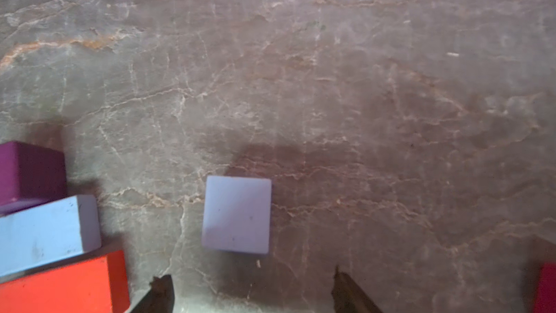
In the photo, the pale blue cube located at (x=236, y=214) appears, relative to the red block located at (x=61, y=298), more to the right.
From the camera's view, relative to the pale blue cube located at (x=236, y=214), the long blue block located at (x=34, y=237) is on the left.
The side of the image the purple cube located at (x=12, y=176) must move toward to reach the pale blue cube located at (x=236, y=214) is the right.
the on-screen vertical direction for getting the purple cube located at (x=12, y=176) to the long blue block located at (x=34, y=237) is down
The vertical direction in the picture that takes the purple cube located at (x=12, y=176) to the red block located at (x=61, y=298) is down.
